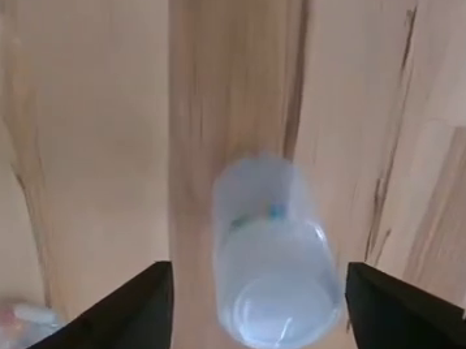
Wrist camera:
To line the gripper up with the bottle at (x=277, y=287), it needs to move 0.004m right.
The depth of the bottle at (x=277, y=287) is 0.115m.
The TCP, moving up or down in the tool frame to center on the bottle at (x=277, y=287), needs to go 0.005m down.
